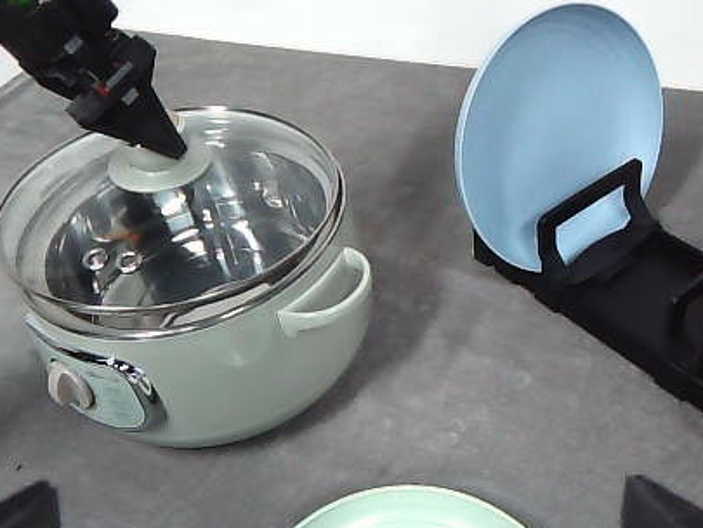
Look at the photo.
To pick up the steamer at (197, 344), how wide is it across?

My estimate is 0.216 metres.

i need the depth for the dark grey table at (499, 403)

I'd say 0.569 metres.

